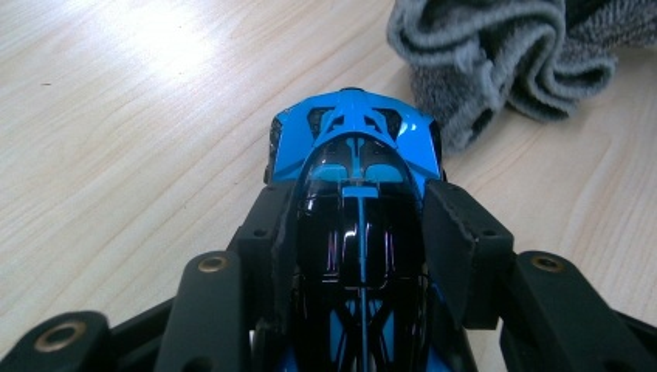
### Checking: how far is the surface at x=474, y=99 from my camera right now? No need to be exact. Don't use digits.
Thirteen centimetres.

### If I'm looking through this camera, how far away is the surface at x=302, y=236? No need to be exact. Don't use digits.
Nine centimetres.

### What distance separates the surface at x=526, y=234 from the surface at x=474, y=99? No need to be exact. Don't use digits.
Six centimetres.

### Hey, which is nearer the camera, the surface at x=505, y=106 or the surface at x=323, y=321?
The surface at x=323, y=321.

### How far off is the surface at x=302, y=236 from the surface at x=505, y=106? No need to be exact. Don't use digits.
Fourteen centimetres.

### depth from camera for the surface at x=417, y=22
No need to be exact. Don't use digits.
Thirteen centimetres.

